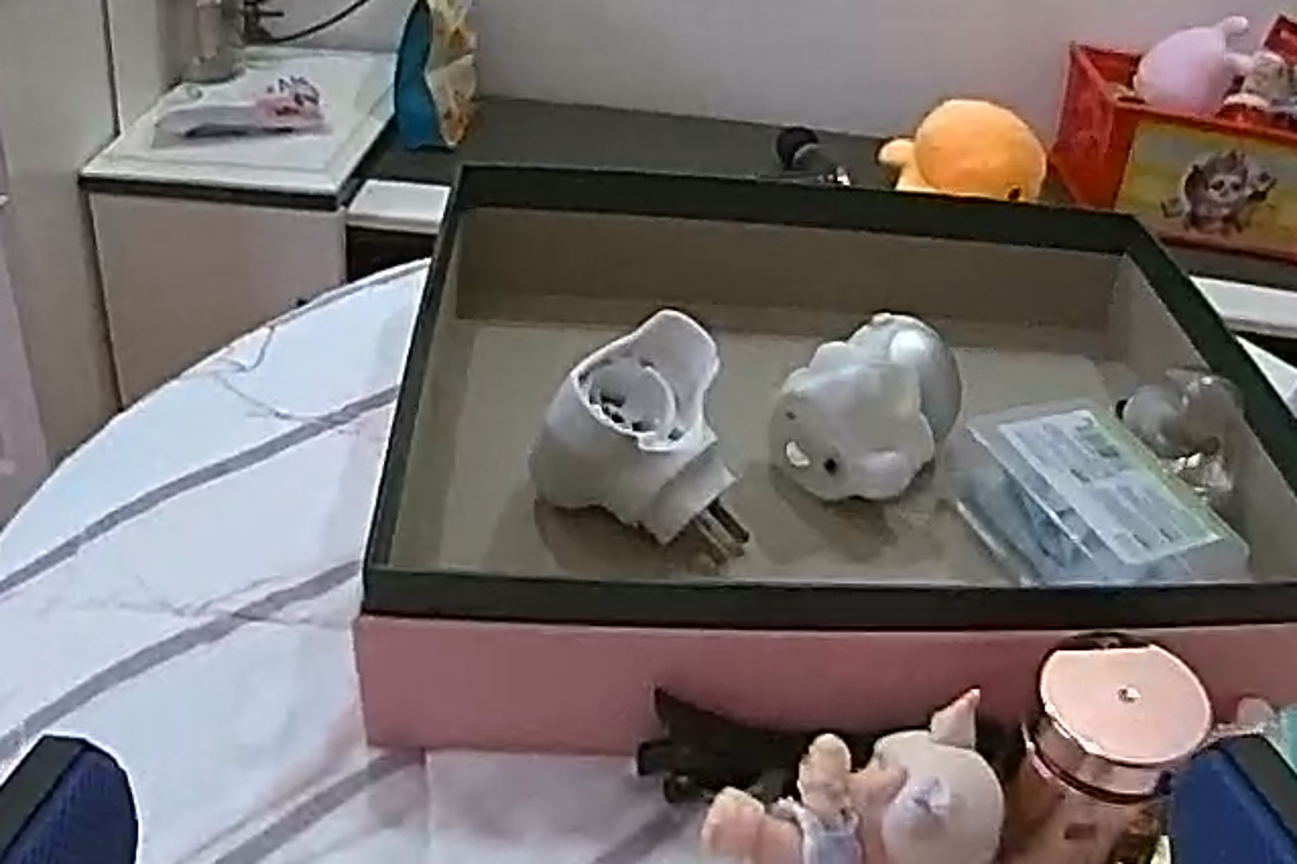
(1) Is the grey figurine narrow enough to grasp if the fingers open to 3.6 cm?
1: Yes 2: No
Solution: 2
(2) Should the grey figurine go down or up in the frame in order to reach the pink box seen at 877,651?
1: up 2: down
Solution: 2
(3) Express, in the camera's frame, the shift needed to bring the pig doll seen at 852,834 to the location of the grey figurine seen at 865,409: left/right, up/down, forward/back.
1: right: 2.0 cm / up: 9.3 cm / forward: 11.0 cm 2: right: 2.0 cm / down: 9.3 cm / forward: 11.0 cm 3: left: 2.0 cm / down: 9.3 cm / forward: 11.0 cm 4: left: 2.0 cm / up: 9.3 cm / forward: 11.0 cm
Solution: 1
